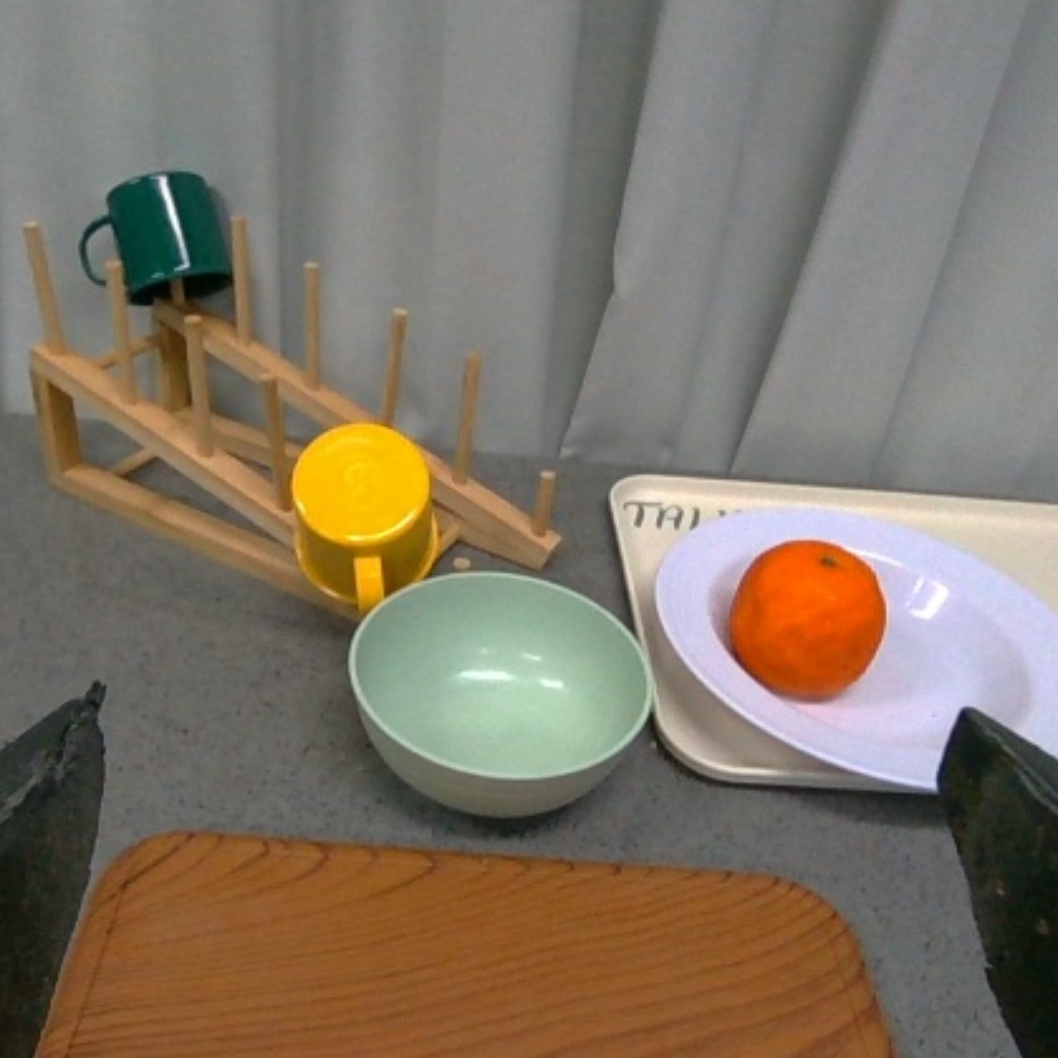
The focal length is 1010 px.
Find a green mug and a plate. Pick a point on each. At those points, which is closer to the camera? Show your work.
Green mug: pixel (160, 213), depth ~ 63.8 cm
Plate: pixel (973, 642), depth ~ 57.5 cm
Compare the depths: 57.5 < 63.8
Closer: plate
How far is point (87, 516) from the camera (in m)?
0.648
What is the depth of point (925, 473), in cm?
73.2
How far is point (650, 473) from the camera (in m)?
0.742
